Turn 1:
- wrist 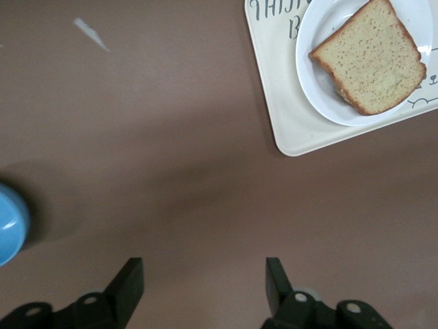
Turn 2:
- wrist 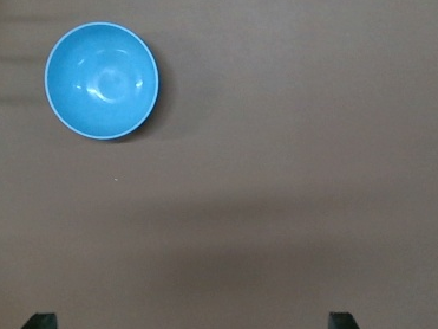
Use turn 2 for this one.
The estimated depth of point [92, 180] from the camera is twenty-four inches.
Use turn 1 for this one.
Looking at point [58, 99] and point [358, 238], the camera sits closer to point [58, 99].
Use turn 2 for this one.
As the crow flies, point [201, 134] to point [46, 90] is eight inches.
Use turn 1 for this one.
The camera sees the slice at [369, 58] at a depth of fifteen inches.
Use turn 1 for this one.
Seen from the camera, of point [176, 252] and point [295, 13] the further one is point [176, 252].
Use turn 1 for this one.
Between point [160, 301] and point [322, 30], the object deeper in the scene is point [160, 301].
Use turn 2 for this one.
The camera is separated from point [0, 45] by twenty-three inches.
